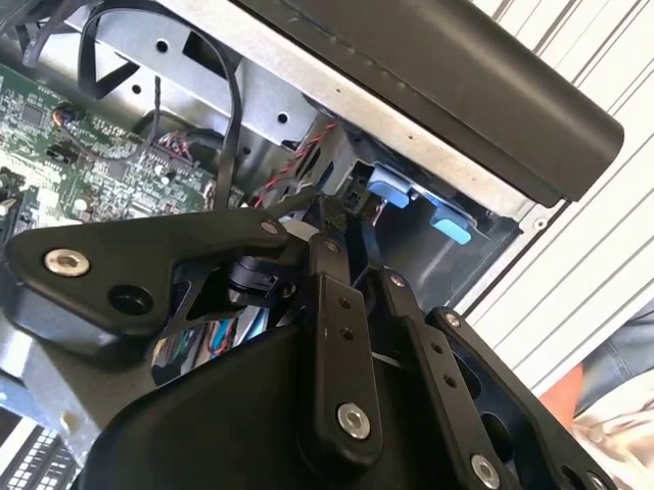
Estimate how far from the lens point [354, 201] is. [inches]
6.4 in
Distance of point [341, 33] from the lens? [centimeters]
11.5 cm
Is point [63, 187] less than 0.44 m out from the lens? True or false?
true
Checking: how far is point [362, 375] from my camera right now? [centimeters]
7.6 cm
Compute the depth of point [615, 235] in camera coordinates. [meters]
0.355 m
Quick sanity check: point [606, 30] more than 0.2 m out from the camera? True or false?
true
